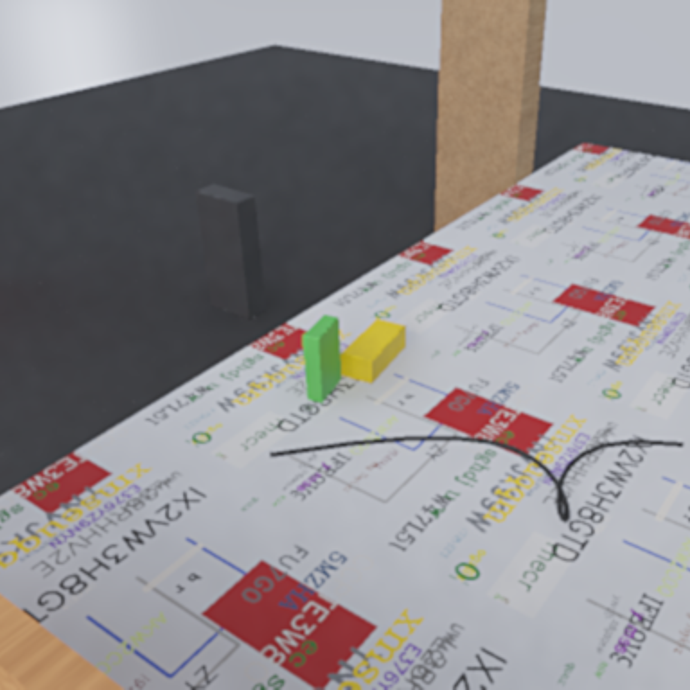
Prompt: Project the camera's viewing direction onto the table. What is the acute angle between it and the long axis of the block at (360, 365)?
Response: About 30 degrees

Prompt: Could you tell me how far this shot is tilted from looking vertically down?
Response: About 59 degrees

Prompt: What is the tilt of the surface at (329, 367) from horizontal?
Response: About 90 degrees

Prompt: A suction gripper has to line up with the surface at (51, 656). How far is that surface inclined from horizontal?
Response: About 0 degrees

